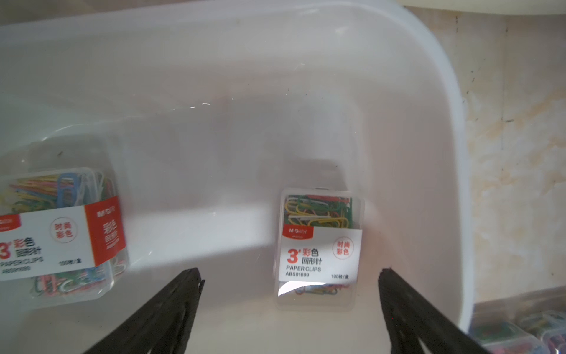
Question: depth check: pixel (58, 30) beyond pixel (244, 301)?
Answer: No.

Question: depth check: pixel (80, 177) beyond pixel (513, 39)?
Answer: No.

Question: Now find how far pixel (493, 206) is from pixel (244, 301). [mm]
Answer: roughly 200 mm

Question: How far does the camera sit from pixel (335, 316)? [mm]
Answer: Pixel (335, 316) sits about 151 mm away.

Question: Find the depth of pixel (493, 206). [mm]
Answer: Roughly 152 mm from the viewpoint.

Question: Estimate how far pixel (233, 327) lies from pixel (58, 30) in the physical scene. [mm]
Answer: Close to 174 mm.

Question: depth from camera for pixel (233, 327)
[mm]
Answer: Estimated at 144 mm.

